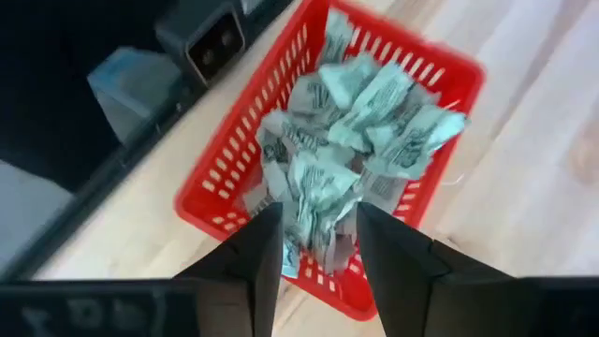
The lateral and vertical move bringing the gripper in line with the stray packet at (346, 78) is 0.6 inches right and 1.7 inches up.
Compared with the jaws, the red basket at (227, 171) is off to the left.
The forward offset of the stray packet at (346, 78) from the gripper's fingertips along the tool axis is 3.2 inches.
